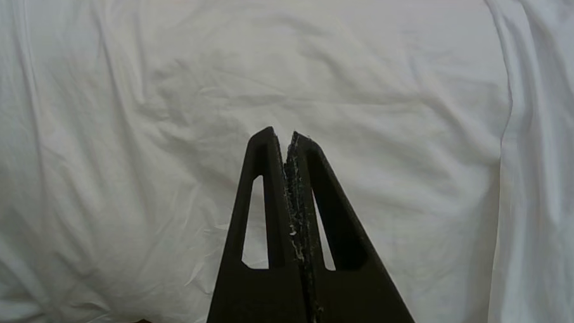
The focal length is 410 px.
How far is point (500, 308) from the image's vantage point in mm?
371

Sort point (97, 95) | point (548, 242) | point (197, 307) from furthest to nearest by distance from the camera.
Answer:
point (197, 307) > point (97, 95) > point (548, 242)

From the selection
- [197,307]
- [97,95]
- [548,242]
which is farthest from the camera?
[197,307]

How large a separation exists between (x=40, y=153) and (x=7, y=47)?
10.9 cm

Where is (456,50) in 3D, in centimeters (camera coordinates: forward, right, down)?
(38.4, 15.4, -10.1)

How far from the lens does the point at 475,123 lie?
1.255ft

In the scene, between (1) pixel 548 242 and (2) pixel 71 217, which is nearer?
(1) pixel 548 242

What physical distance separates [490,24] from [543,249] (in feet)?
0.68

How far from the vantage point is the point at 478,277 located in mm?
417

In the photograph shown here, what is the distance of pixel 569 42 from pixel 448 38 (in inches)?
3.85

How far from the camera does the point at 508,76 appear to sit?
15.01 inches

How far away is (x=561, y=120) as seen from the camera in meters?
0.36

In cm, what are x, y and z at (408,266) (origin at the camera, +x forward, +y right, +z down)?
(39.7, 11.4, 10.0)

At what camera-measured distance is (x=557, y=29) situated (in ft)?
1.24

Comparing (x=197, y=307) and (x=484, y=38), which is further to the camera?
(x=197, y=307)

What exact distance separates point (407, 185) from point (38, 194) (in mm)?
361

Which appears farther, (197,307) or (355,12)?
(197,307)

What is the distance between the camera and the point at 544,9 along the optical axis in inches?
15.50

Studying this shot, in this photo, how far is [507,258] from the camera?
0.37 meters

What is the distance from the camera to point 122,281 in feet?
1.41

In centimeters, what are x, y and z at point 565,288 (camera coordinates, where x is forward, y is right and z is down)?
(34.7, 22.6, 10.4)

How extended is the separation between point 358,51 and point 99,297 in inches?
15.57

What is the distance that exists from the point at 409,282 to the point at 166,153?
266mm
